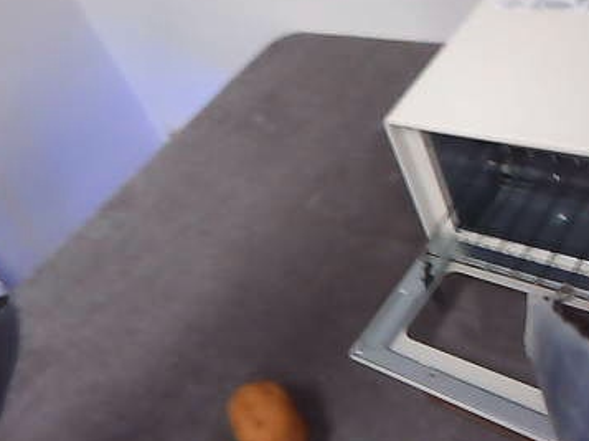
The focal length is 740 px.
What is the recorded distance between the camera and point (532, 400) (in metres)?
0.635

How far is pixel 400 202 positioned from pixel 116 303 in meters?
0.371

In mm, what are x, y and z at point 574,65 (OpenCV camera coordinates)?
(235, -131, 623)

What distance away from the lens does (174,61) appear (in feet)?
5.173

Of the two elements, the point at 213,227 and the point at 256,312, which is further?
the point at 213,227

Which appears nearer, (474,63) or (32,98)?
(474,63)

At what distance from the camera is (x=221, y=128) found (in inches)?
44.14

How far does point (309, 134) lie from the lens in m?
1.028

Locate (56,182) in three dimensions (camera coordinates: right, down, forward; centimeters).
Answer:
(-56.8, -9.1, 177.1)

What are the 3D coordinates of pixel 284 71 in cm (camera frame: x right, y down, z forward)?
(-1.6, -23.7, 116.9)

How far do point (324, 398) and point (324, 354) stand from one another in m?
0.050

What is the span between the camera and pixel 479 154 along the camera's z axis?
750 millimetres

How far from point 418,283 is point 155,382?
305mm

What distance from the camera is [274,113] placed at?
109.9cm

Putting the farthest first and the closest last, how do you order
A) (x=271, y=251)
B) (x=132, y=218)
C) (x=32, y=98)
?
(x=32, y=98) > (x=132, y=218) > (x=271, y=251)

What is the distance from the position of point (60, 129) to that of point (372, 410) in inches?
49.51

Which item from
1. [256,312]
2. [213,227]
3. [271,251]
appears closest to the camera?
[256,312]

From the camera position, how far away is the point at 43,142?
1.714m

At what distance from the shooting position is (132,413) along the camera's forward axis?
2.630ft

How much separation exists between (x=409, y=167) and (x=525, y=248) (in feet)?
0.431

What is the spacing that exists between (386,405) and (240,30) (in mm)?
849

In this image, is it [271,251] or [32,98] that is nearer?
[271,251]

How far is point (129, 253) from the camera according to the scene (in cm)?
98.9
